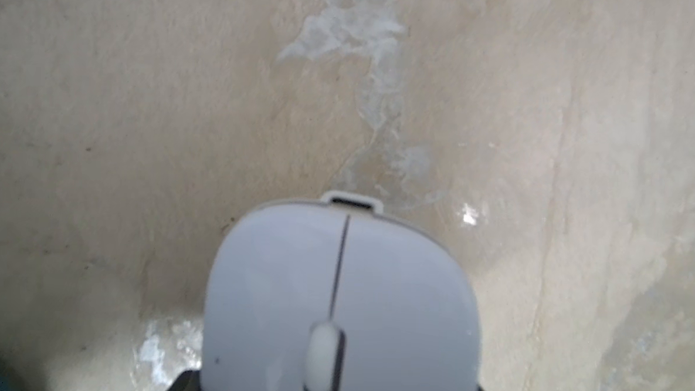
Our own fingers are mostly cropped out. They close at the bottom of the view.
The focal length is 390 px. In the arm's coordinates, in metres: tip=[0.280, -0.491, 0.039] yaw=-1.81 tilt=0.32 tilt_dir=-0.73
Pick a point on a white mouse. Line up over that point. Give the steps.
White mouse: at (342, 337)
Where the gripper would land: (327, 387)
Error right in the picture ≈ 0.001 m
Error up in the picture ≈ 0.023 m
Picture right, in the arm's axes = (cos(yaw), sin(yaw)) = (cos(-1.81), sin(-1.81)) = (-0.237, -0.972)
Picture up, in the arm's axes = (-sin(yaw), cos(yaw)) = (0.972, -0.237)
Move = error right · picture right + error up · picture up = 0.001 · (-0.237, -0.972) + 0.023 · (0.972, -0.237) = (0.022, -0.006) m
Target = tip + move = (0.280, -0.491) + (0.022, -0.006) = (0.302, -0.497) m
Distance to move = √(0.022² + (-0.006)²) = 0.023 m
Lined up already (within 0.02 m)? 0.023 ≥ 0.02, so no
